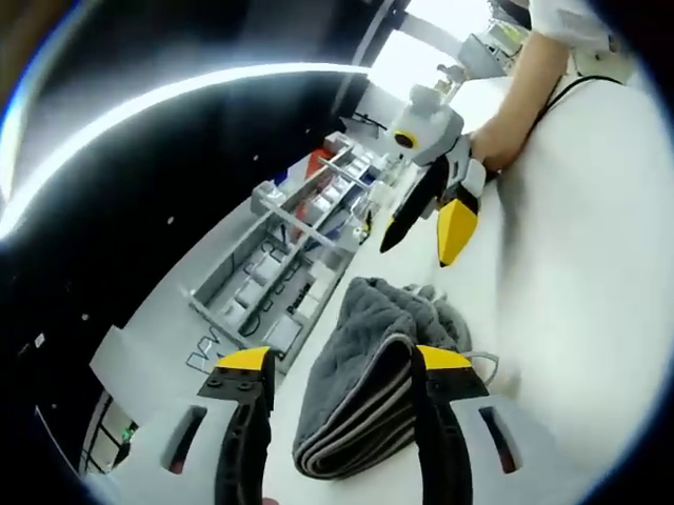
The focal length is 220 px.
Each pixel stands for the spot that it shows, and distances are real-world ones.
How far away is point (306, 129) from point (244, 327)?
372.2 cm

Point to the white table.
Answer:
(590, 263)

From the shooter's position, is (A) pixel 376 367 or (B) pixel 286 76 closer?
(A) pixel 376 367

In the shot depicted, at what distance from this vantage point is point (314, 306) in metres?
2.320

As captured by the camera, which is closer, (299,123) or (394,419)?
(394,419)

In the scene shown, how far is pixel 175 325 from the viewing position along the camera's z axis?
2004 millimetres

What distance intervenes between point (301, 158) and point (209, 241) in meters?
2.784

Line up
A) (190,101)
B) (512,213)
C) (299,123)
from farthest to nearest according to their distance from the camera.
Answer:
(299,123)
(190,101)
(512,213)

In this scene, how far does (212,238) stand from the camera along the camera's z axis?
2.813 meters

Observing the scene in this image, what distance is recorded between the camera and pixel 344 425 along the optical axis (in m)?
0.125

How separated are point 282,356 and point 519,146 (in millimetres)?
2356

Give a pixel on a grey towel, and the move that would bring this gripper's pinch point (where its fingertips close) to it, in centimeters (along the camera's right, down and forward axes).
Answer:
(363, 374), offset (1.8, 3.1, 0.9)

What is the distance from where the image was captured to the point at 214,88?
5.160ft

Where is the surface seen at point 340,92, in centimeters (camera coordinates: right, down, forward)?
(-1.1, -365.1, 418.5)

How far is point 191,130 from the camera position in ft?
5.464

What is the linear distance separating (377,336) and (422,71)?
6.213 metres

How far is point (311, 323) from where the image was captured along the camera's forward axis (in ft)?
6.935

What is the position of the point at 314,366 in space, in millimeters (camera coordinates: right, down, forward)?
(-31, 134, 235)

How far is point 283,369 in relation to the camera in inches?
69.01
